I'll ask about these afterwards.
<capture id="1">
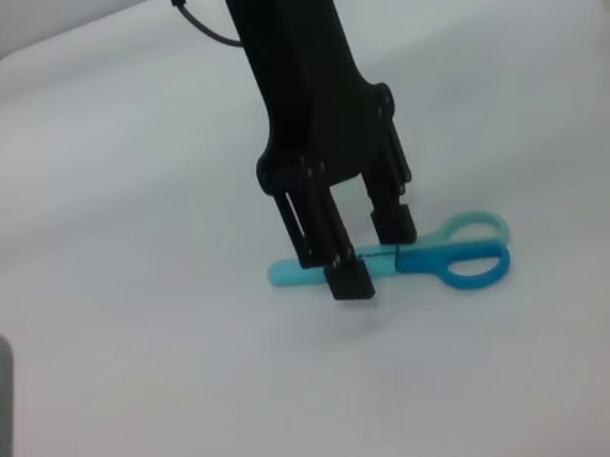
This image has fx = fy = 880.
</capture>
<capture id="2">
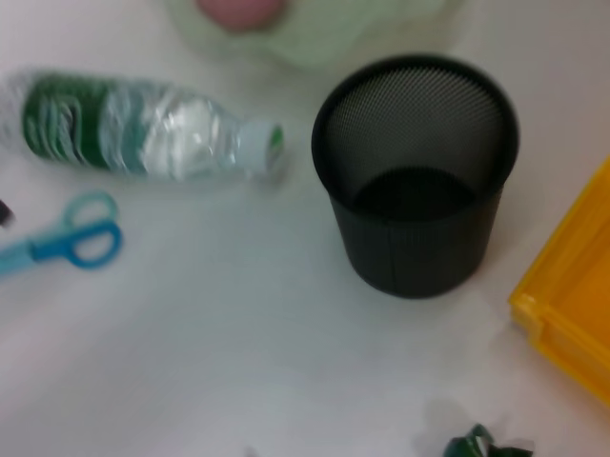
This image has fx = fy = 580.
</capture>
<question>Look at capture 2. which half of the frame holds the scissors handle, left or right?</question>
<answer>Left.</answer>
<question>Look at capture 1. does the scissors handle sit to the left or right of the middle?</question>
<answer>Right.</answer>
